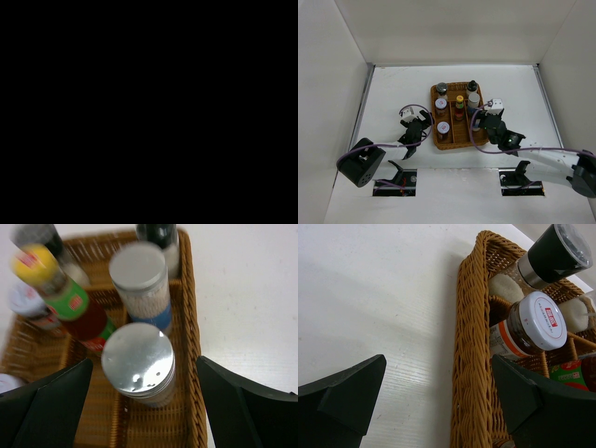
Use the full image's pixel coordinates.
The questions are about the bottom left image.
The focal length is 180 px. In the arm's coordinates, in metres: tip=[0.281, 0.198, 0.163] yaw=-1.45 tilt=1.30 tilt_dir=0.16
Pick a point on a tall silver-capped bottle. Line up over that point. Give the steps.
Tall silver-capped bottle: pixel (137, 357)
Spot straight below the gripper: (143, 361)
Error right in the picture ≈ -0.003 m
Error up in the picture ≈ 0.000 m
Picture right, in the arm's axes = (cos(yaw), sin(yaw)) = (cos(-1.45), sin(-1.45)) = (0.121, -0.993)
Picture up, in the arm's axes = (-sin(yaw), cos(yaw)) = (0.993, 0.121)
Move = error right × picture right + error up × picture up = -0.003 × (0.121, -0.993) + 0.000 × (0.993, 0.121) = (0.000, 0.003) m
Goal = tip + move = (0.281, 0.198) + (0.000, 0.003) = (0.281, 0.201) m
Length of the move = √(0.000² + 0.003²) = 0.003 m
Lined up before the move (within 0.02 m)? 0.003 < 0.02, so yes
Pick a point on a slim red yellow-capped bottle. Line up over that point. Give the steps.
Slim red yellow-capped bottle: pixel (76, 310)
Spot straight below the gripper: (143, 361)
Error right in the picture ≈ -0.071 m
Error up in the picture ≈ 0.060 m
Picture right, in the arm's axes = (cos(yaw), sin(yaw)) = (cos(-1.45), sin(-1.45)) = (0.121, -0.993)
Picture up, in the arm's axes = (-sin(yaw), cos(yaw)) = (0.993, 0.121)
Move = error right × picture right + error up × picture up = -0.071 × (0.121, -0.993) + 0.060 × (0.993, 0.121) = (0.051, 0.078) m
Goal = tip + move = (0.281, 0.198) + (0.051, 0.078) = (0.332, 0.276) m
Length of the move = √(0.051² + 0.078²) = 0.093 m
Lined up before the move (within 0.02 m)? 0.093 ≥ 0.02, so no
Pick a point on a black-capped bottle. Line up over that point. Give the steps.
Black-capped bottle: pixel (158, 234)
Spot straight below the gripper: (143, 361)
Error right in the picture ≈ 0.014 m
Error up in the picture ≈ 0.185 m
Picture right, in the arm's axes = (cos(yaw), sin(yaw)) = (cos(-1.45), sin(-1.45)) = (0.121, -0.993)
Picture up, in the arm's axes = (-sin(yaw), cos(yaw)) = (0.993, 0.121)
Move = error right × picture right + error up × picture up = 0.014 × (0.121, -0.993) + 0.185 × (0.993, 0.121) = (0.185, 0.008) m
Goal = tip + move = (0.281, 0.198) + (0.185, 0.008) = (0.466, 0.206) m
Length of the move = √(0.185² + 0.008²) = 0.185 m
Lined up before the move (within 0.02 m)? 0.185 ≥ 0.02, so no
